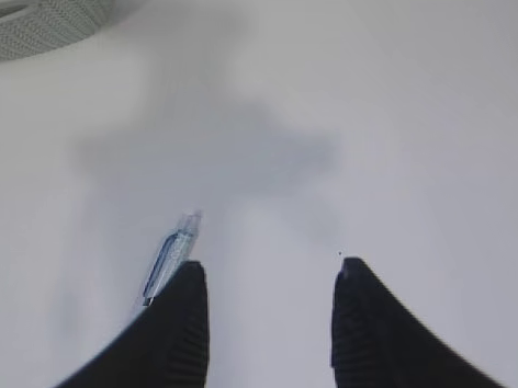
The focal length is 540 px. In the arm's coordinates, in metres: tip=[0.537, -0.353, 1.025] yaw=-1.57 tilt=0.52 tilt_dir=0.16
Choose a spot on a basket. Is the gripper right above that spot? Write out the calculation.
Basket: pixel (34, 10)
Going straight down, the gripper lands at: (293, 231)
Offset right in the image ≈ -0.146 m
Offset up in the image ≈ 0.131 m
Image right, in the arm's axes = (cos(yaw), sin(yaw)) = (cos(-1.57), sin(-1.57)) = (0.001, -1.000)
Image up, in the arm's axes = (-sin(yaw), cos(yaw)) = (1.000, 0.001)
Move = offset right * image right + offset up * image up = -0.146 * (0.001, -1.000) + 0.131 * (1.000, 0.001) = (0.131, 0.146) m
New position = tip + move = (0.537, -0.353) + (0.131, 0.146) = (0.668, -0.207) m
Distance to move = sqrt(0.131^2 + 0.146^2) = 0.196 m
Lined up (within 0.02 m)? 0.196 >= 0.02, so no
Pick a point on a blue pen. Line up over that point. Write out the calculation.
Blue pen: pixel (176, 249)
Going straight down, the gripper lands at: (293, 231)
Offset right in the image ≈ -0.076 m
Offset up in the image ≈ -0.010 m
Image right, in the arm's axes = (cos(yaw), sin(yaw)) = (cos(-1.57), sin(-1.57)) = (0.001, -1.000)
Image up, in the arm's axes = (-sin(yaw), cos(yaw)) = (1.000, 0.001)
Move = offset right * image right + offset up * image up = -0.076 * (0.001, -1.000) + (-0.010) * (1.000, 0.001) = (-0.010, 0.076) m
New position = tip + move = (0.537, -0.353) + (-0.010, 0.076) = (0.527, -0.277) m
Distance to move = sqrt((-0.010)^2 + 0.076^2) = 0.077 m
Lined up before the move (within 0.02 m)? 0.077 >= 0.02, so no
